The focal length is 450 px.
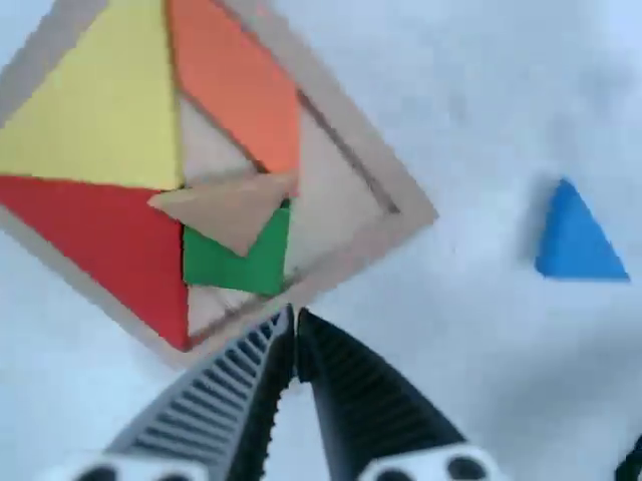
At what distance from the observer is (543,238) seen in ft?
0.529

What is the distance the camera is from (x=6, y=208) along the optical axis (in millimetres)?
152

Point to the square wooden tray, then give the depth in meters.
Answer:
(386, 214), 0.155 meters

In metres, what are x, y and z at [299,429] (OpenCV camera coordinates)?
(-0.010, 0.086, 0.207)

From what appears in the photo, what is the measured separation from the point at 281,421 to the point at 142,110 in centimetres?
14.3

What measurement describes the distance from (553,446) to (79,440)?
0.724 feet

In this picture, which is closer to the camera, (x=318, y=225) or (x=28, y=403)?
(x=318, y=225)

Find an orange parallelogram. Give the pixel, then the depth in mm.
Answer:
[236, 85], 132 mm

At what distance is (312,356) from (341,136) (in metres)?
0.068

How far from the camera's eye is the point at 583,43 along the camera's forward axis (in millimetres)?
135

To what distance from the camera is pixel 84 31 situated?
12.7cm

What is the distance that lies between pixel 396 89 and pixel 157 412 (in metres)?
0.111

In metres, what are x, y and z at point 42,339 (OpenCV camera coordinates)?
(-0.115, 0.040, 0.188)

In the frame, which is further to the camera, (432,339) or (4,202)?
(432,339)

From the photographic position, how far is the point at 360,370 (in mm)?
101

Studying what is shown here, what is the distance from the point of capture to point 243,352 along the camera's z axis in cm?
10.6

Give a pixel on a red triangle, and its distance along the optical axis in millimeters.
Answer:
(96, 235), 155 millimeters

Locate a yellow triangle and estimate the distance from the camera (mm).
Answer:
(100, 111), 136 mm

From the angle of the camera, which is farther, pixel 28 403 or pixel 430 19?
pixel 28 403

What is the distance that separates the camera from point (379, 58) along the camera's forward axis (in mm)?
138

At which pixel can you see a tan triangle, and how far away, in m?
[225,208], 0.149 m

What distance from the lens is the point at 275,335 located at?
0.112 metres
